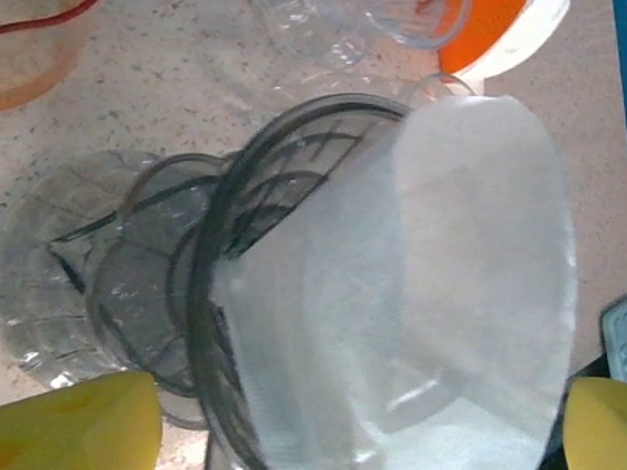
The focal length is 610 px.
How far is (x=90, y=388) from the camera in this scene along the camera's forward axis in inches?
3.42

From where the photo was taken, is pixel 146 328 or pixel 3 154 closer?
pixel 146 328

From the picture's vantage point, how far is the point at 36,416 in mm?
79

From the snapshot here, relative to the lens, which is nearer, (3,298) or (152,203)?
(152,203)

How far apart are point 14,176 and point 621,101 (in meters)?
0.618

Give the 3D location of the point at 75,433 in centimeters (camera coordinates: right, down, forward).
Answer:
(-2.8, 2.3, 7.4)

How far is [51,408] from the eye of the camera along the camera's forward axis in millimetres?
81

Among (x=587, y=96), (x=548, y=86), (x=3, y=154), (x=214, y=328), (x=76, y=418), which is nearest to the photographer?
(x=76, y=418)

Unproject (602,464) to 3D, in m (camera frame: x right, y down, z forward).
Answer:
(0.038, 0.030, 0.080)

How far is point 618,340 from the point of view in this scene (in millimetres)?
591

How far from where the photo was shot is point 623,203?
2.091ft

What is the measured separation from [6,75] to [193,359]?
0.626 ft

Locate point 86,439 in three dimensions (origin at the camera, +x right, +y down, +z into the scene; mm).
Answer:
(-27, 24, 75)

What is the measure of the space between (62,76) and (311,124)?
174 millimetres

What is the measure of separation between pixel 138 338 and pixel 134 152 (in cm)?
12.8

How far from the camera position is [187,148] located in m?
0.312

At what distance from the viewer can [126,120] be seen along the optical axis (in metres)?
0.292

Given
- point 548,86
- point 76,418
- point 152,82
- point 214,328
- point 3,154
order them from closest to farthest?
point 76,418 → point 214,328 → point 3,154 → point 152,82 → point 548,86

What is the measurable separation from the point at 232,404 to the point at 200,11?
242 millimetres

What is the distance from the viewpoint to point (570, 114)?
0.568 m

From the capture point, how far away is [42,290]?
26.7cm

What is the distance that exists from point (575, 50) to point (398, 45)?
26.5cm

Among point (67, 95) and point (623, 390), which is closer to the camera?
point (623, 390)
